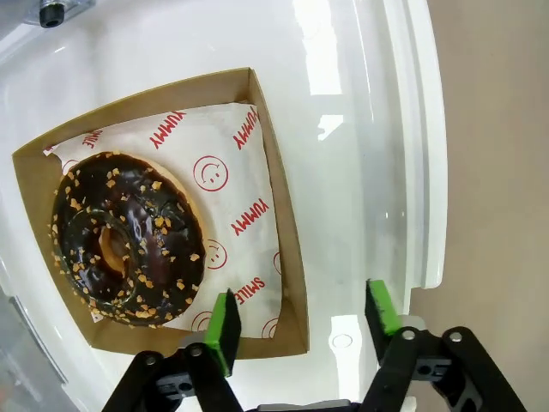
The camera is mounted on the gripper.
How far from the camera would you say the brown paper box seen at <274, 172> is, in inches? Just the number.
5.4

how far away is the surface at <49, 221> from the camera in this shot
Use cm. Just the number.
14.6

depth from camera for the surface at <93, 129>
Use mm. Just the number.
138

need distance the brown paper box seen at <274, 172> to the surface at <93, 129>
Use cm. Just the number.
9.7

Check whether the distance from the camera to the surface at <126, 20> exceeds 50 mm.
Yep.

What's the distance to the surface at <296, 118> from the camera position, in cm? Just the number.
13.4

